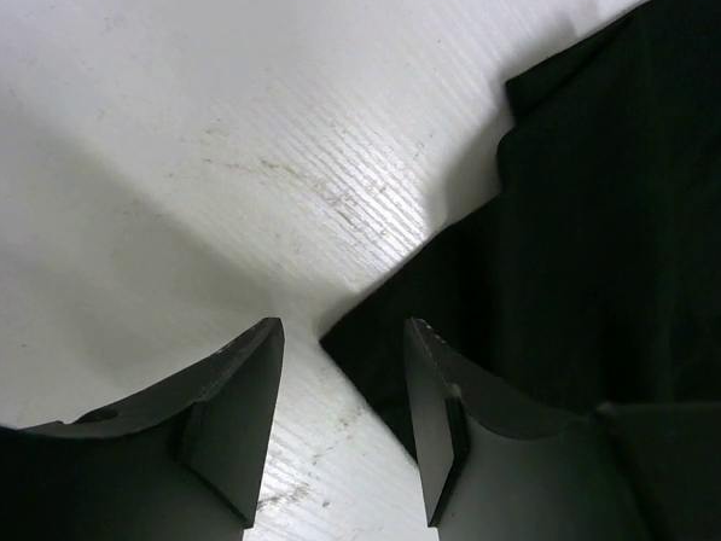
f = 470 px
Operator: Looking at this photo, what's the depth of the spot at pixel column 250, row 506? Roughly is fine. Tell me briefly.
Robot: 4 inches from the camera.
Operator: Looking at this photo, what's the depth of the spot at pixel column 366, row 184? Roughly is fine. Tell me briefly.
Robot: 6 inches from the camera.
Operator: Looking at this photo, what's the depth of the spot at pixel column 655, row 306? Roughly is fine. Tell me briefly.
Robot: 8 inches from the camera.
